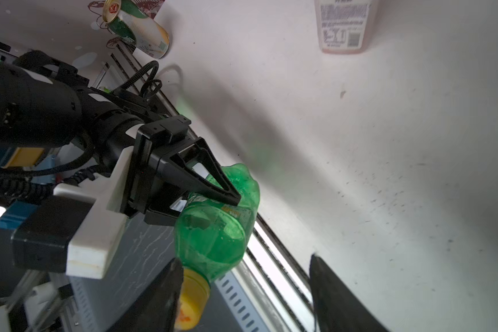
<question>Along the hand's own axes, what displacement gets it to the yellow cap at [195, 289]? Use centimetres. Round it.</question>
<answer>Move the gripper 3 centimetres to the left, 3 centimetres down and 1 centimetre forward.</answer>
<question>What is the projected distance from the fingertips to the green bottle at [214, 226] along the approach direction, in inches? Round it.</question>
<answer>About 2 inches, forward only.</answer>
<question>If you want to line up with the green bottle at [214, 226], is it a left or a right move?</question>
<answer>Should be left.</answer>
